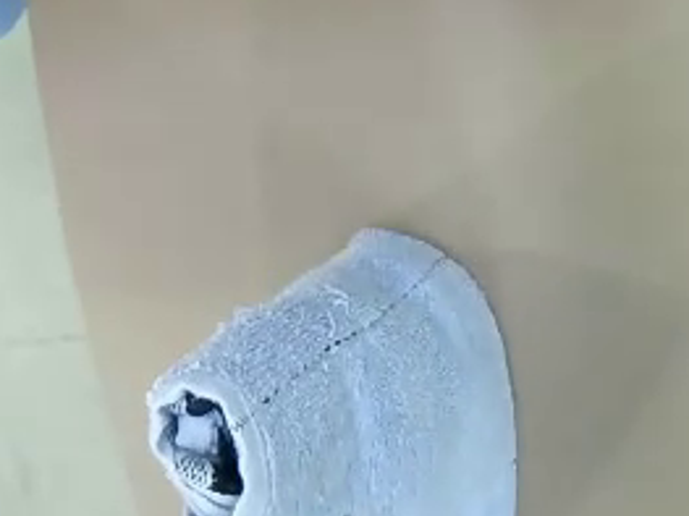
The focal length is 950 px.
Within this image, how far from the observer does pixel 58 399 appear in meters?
1.580

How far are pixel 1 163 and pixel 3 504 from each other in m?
0.652

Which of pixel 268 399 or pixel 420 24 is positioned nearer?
pixel 268 399

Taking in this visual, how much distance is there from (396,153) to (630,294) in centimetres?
10.3

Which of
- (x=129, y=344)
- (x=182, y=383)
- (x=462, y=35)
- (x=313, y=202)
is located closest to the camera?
(x=182, y=383)

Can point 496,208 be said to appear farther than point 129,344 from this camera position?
No

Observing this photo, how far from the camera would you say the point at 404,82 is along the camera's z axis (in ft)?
1.154

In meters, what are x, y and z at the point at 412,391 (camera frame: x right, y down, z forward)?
(0.019, 0.038, 0.270)

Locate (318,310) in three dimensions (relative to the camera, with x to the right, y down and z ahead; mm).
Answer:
(-7, 13, 246)

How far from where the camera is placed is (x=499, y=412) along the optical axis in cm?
35.1

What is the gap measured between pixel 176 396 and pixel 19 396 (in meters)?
1.535

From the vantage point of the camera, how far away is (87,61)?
15.58 inches

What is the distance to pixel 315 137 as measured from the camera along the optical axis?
14.56 inches

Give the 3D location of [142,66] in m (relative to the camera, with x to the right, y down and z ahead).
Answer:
(-0.086, -0.079, 0.388)

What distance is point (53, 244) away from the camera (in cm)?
150.1

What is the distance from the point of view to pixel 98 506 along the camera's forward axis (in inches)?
63.57

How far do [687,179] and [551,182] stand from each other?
0.050 meters

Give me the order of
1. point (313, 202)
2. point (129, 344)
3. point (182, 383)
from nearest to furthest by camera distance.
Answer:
point (182, 383) < point (313, 202) < point (129, 344)

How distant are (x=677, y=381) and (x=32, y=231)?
1.333 meters

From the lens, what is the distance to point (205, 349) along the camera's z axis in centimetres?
20.8

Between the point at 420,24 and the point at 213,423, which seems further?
the point at 420,24

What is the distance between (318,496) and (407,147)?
17.3 cm

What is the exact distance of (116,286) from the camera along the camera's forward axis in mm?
420
